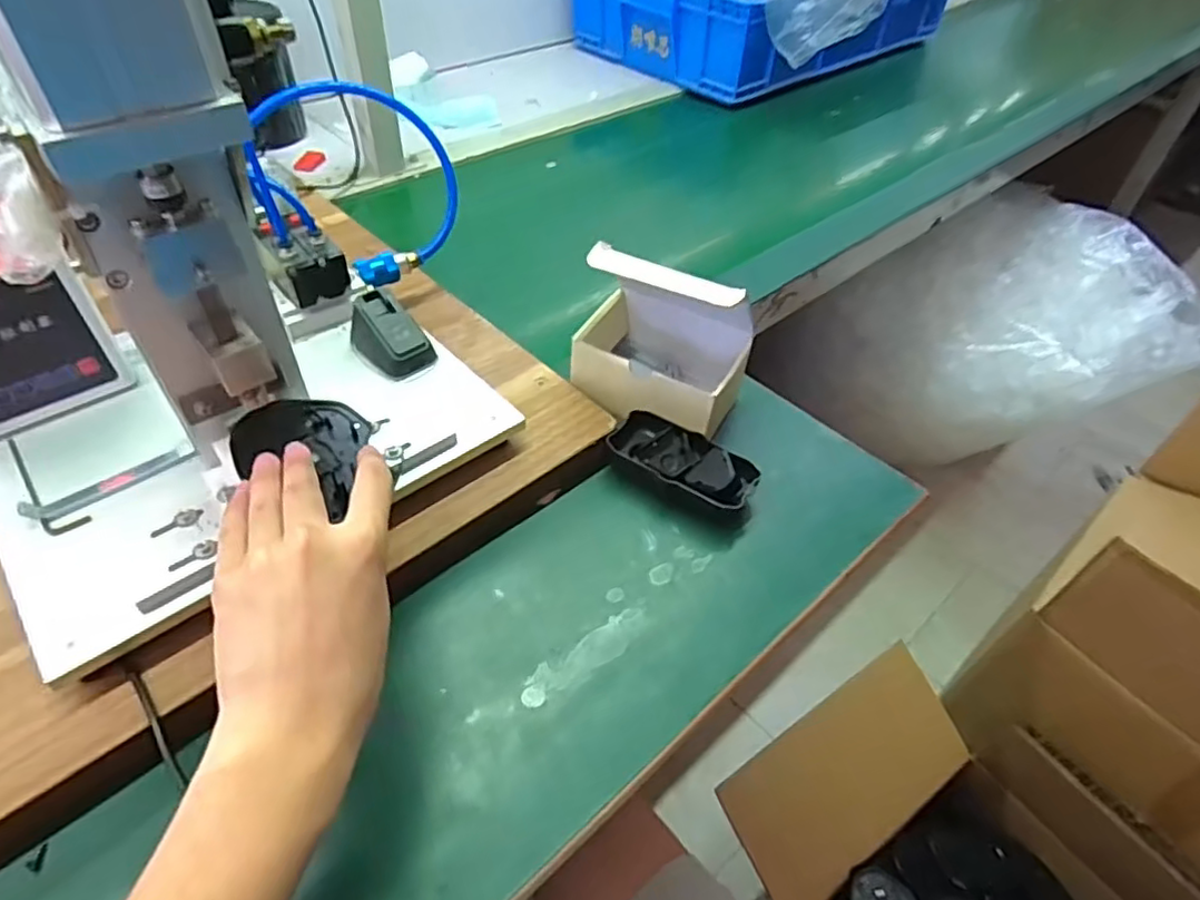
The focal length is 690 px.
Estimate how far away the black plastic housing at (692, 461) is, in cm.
51.1
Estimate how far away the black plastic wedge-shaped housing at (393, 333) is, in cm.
52.3
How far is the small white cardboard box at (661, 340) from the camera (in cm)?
53.9
